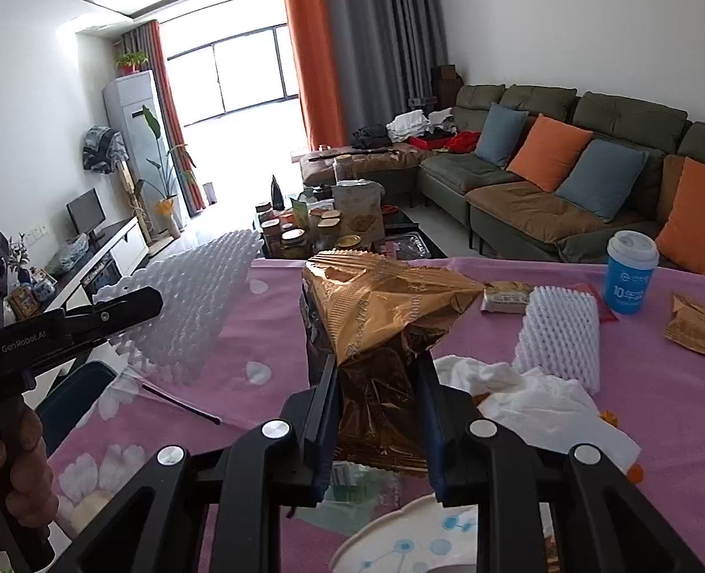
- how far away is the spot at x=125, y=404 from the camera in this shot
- Relative to the camera, the spot at x=125, y=404 sits at a depth of 0.292 metres.
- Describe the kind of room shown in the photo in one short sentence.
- It is a living room with a long sofa and a bright window.
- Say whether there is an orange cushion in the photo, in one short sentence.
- Yes, there are orange cushions in the photo.
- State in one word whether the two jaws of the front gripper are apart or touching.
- Apart
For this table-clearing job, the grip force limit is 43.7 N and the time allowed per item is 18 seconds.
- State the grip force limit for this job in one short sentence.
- The grip force limit is 43.7 N.
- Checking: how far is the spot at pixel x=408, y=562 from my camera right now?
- The spot at pixel x=408, y=562 has a depth from the camera of 0.126 metres.
